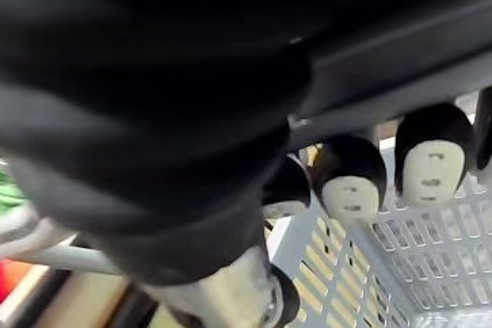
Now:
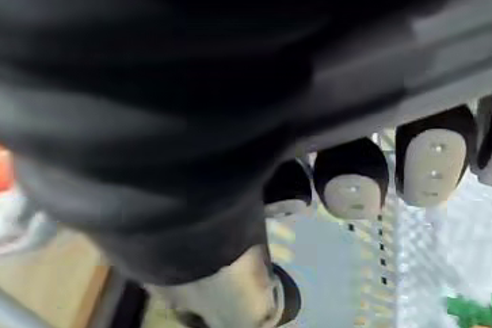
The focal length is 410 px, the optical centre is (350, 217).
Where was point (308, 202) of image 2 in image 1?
on the gripper
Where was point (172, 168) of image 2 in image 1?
on the gripper
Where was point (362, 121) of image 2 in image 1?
on the gripper
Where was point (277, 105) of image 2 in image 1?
on the gripper
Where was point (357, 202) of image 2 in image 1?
moved
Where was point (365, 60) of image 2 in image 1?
moved
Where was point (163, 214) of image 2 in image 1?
on the gripper
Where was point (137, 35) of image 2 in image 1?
on the gripper
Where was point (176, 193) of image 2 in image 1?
on the gripper
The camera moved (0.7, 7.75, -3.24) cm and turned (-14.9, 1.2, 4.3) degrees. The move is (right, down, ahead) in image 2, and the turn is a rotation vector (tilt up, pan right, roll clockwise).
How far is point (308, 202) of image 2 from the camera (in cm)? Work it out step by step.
Same point in image 1: it moves with the camera, so can't triangulate
Estimated depth ≈ 11.4 cm
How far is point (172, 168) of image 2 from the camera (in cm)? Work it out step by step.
Same point in image 1: it moves with the camera, so can't triangulate
Estimated depth ≈ 5.7 cm
